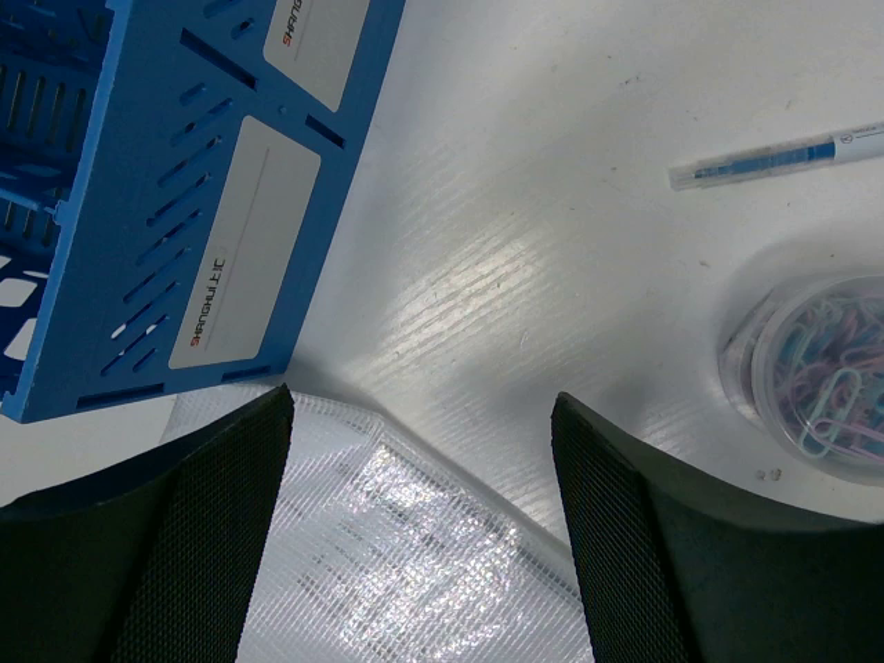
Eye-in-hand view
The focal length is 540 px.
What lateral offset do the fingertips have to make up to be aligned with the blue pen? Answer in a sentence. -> Relative to the jaws, the side-to-side position of the blue pen is 0.154 m to the right.
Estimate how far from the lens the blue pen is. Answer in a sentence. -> The estimated depth of the blue pen from the camera is 0.189 m.
